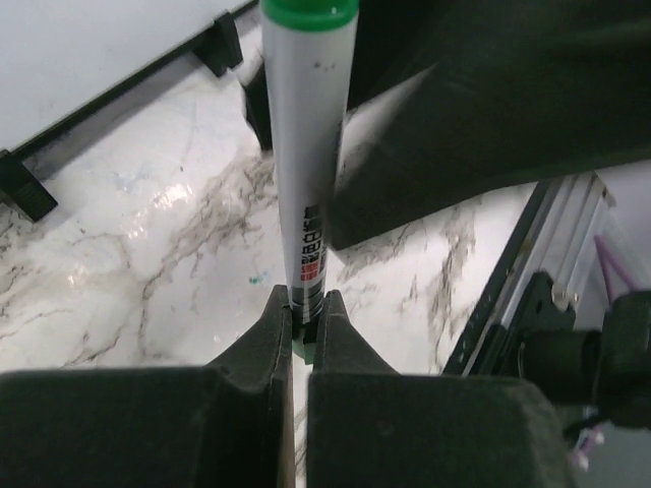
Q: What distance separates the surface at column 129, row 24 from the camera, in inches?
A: Approximately 7.6 inches.
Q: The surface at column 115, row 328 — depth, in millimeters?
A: Approximately 200 millimeters.
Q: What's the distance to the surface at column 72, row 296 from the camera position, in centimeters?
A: Approximately 19.3 centimeters.
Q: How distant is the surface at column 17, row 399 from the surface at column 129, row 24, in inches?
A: Approximately 8.4 inches.
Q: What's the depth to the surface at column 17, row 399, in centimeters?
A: Approximately 3.1 centimeters.
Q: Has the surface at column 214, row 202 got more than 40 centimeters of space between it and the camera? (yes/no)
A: No.
